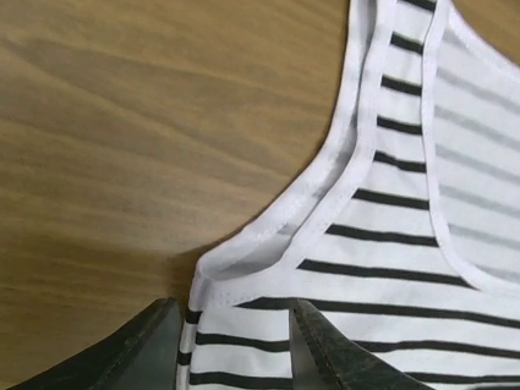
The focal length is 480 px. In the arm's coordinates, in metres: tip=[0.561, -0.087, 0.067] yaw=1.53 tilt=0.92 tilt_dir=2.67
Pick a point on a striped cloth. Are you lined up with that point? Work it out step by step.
Striped cloth: pixel (459, 221)
Spot straight below the gripper: (183, 289)
Error right in the picture ≈ 0.156 m
Error up in the picture ≈ 0.024 m
Picture right, in the arm's axes = (cos(yaw), sin(yaw)) = (cos(1.53), sin(1.53)) = (0.041, 0.999)
Picture up, in the arm's axes = (-sin(yaw), cos(yaw)) = (-0.999, 0.041)
Move = error right · picture right + error up · picture up = 0.156 · (0.041, 0.999) + 0.024 · (-0.999, 0.041) = (-0.018, 0.157) m
Target = tip + move = (0.561, -0.087) + (-0.018, 0.157) = (0.543, 0.070) m
Distance to move = √((-0.018)² + 0.157²) = 0.158 m
Lined up (within 0.02 m)? 0.158 ≥ 0.02, so no
